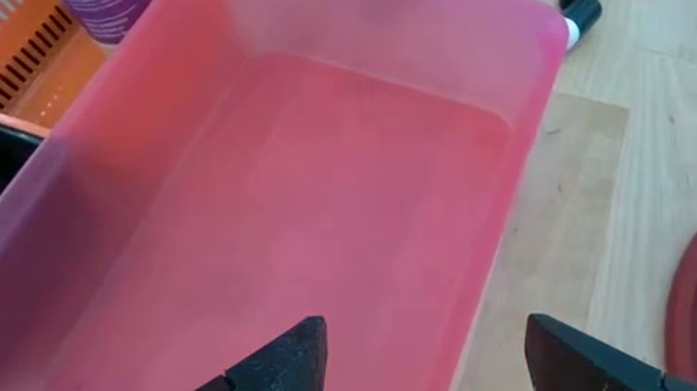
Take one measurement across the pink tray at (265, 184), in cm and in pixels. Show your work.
Physical size ≈ 20.6 cm
Edge pixels: (20, 174), (491, 262)
Apparent size = √((491 - 20)² + (262 - 174)²) = 479 px
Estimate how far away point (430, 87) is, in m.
0.265
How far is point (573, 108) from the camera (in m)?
0.259
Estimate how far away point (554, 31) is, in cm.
20.2
